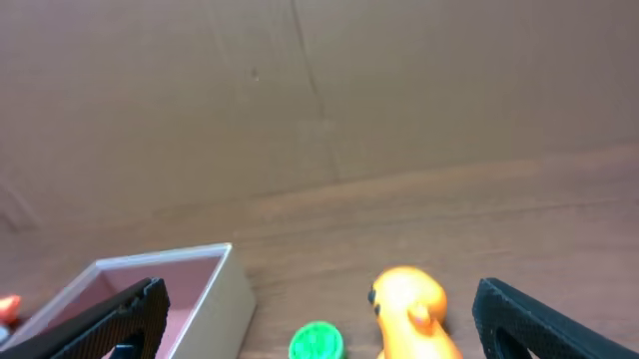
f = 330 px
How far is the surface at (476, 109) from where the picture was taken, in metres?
I'd say 0.558 metres.
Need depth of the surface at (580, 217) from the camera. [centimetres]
40.3 centimetres from the camera.
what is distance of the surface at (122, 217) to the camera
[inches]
About 30.3 inches from the camera.
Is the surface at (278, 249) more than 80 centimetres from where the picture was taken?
No.
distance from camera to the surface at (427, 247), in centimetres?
42.1 centimetres or so.
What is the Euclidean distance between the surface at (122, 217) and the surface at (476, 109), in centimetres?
It's about 80.1 centimetres.
